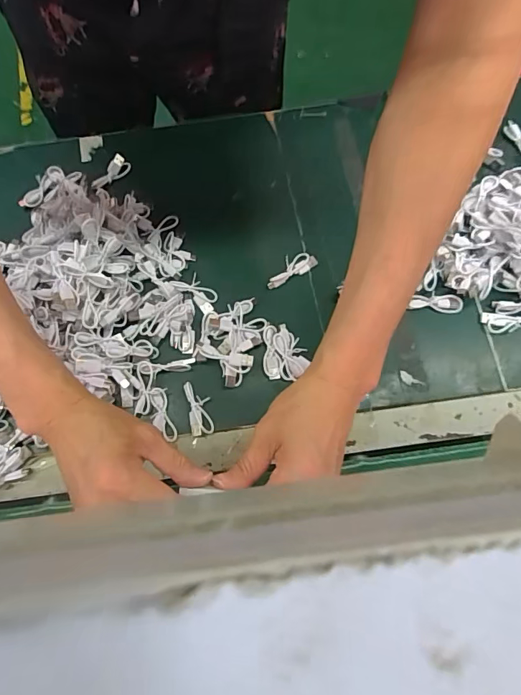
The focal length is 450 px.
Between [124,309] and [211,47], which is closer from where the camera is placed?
[124,309]

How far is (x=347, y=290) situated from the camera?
36.8 centimetres

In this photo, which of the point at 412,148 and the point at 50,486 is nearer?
the point at 412,148

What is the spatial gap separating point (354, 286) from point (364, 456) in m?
0.213

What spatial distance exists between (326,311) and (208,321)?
0.134 m

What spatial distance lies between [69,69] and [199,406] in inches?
18.45

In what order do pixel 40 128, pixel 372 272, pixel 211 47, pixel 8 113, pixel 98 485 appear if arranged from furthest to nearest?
pixel 8 113 > pixel 40 128 > pixel 211 47 > pixel 372 272 > pixel 98 485

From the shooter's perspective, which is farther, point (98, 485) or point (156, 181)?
point (156, 181)

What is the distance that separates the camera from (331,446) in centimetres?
36.0

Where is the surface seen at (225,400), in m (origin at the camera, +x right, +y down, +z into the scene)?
(-0.039, 0.059, 0.491)

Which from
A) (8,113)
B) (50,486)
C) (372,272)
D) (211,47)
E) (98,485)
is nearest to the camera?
(98,485)

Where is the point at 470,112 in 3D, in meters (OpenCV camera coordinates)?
(0.137, -0.155, 0.312)

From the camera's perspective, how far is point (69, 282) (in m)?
0.436

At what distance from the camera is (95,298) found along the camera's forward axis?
45.8cm

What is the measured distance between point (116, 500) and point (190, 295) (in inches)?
10.18

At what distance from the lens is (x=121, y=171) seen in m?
0.545

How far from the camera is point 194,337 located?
0.497 meters

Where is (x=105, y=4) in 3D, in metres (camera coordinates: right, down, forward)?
(-0.182, -0.402, 0.504)

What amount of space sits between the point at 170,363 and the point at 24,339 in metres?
0.171

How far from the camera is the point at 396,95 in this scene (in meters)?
0.337

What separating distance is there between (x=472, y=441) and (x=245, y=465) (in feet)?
0.873

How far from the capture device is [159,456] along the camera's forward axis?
35.8 centimetres

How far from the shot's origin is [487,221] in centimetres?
52.0
